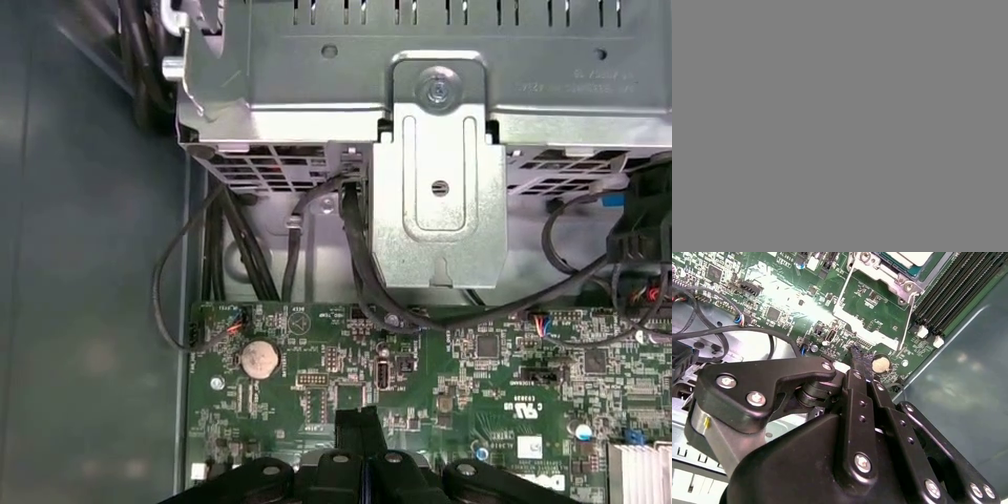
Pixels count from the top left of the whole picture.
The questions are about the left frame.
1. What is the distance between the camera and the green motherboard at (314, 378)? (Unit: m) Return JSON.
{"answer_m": 0.226}
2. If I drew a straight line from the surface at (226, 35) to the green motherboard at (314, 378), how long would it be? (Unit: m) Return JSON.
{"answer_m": 0.167}
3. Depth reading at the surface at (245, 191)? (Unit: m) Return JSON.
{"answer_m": 0.239}
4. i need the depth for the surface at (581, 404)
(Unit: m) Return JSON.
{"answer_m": 0.221}
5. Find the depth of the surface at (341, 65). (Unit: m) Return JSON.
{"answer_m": 0.154}
